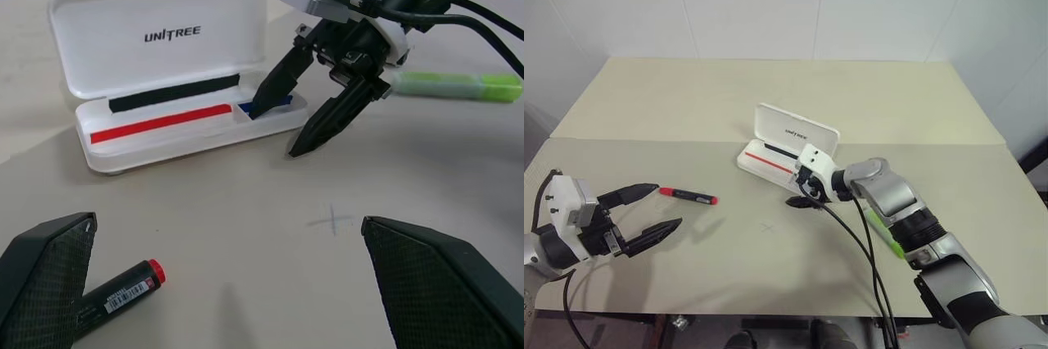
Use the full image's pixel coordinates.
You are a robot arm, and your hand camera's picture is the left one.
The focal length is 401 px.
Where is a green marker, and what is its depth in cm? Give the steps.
Position in the image: (458, 86)
Opposite edges: (456, 99), (456, 74)
Size in pixels = 99 - 74 = 25 px
Actual size: about 2.4 cm
Distance = focal length * actual size / size in pixels = 401 * 2.4 / 25 = 38.5 cm
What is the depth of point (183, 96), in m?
0.350
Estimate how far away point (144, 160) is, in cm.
29.4
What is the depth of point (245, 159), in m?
0.307
